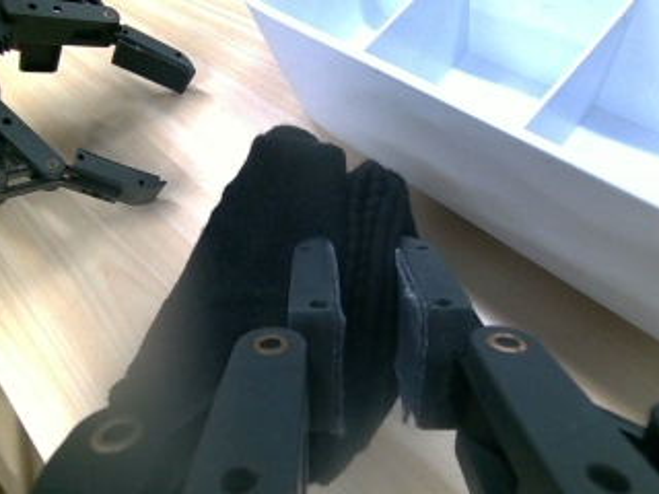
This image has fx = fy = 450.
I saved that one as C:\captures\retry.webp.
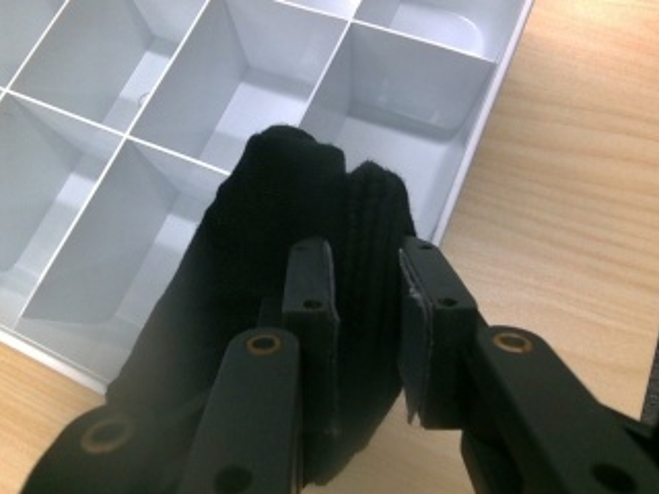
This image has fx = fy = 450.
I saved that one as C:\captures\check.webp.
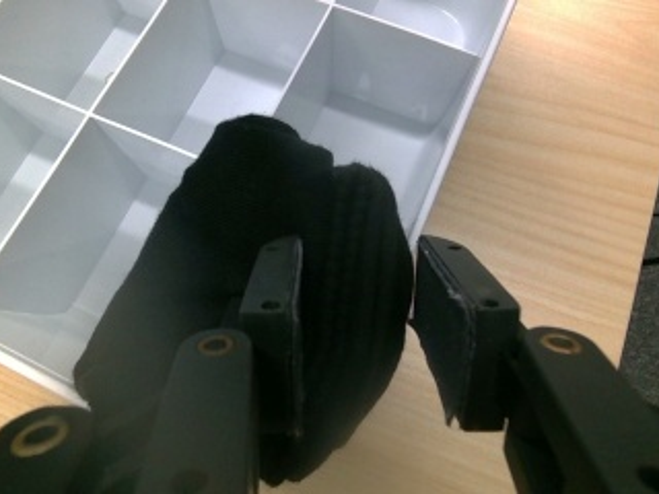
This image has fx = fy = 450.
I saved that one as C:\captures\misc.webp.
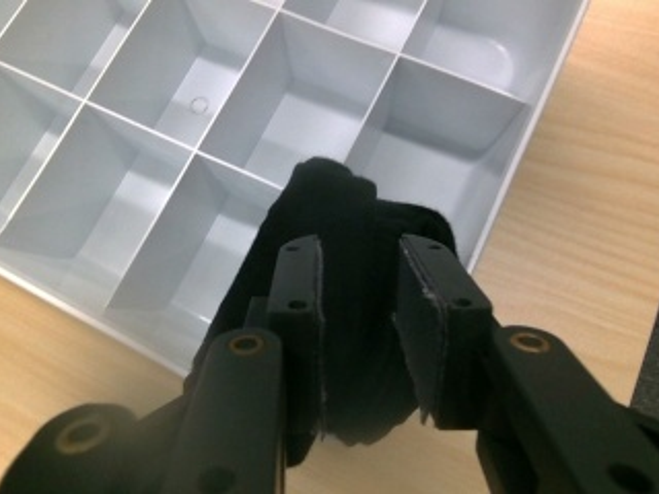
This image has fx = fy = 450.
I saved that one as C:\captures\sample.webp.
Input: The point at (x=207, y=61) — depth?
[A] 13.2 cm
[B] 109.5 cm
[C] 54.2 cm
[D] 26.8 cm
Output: D
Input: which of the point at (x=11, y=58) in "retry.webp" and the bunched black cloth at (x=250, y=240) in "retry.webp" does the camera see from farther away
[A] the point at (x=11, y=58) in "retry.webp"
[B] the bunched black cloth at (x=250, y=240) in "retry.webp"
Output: A
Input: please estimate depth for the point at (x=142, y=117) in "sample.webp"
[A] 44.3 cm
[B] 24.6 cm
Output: B
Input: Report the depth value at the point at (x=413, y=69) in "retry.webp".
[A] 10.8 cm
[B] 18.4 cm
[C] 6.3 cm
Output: B
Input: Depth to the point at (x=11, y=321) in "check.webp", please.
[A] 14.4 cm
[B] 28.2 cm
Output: A
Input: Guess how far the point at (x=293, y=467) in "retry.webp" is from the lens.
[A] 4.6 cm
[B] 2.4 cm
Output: A
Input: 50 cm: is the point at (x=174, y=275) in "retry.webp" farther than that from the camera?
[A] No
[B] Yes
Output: A
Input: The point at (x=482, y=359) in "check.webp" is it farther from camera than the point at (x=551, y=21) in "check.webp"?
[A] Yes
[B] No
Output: B
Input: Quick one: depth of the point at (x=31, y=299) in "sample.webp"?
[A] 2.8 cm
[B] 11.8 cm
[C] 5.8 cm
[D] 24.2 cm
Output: D
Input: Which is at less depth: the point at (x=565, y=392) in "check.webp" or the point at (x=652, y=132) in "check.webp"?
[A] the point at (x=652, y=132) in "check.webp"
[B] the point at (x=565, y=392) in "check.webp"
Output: B
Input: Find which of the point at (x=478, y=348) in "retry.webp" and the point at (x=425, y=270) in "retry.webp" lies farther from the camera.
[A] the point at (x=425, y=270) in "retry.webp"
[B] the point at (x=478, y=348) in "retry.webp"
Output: A
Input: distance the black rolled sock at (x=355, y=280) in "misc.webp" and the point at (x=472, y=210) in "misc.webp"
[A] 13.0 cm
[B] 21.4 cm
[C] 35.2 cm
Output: A
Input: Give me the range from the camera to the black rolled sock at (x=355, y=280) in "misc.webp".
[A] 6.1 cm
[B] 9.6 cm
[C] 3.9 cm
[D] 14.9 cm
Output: B
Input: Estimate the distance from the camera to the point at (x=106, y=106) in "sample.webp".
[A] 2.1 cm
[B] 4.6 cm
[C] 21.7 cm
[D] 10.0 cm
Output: C
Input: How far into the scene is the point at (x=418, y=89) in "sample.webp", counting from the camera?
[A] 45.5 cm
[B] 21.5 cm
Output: B
